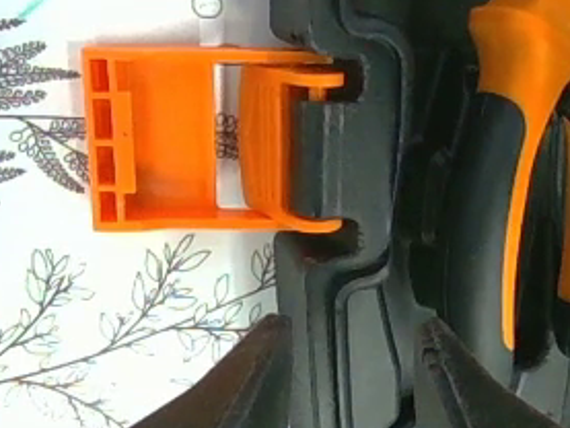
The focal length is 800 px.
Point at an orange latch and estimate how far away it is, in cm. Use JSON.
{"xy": [151, 105], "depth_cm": 15.9}
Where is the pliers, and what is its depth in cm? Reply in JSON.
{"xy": [540, 17], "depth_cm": 15.4}
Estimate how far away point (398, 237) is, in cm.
17.3
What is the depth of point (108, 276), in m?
0.170
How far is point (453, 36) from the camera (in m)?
0.169
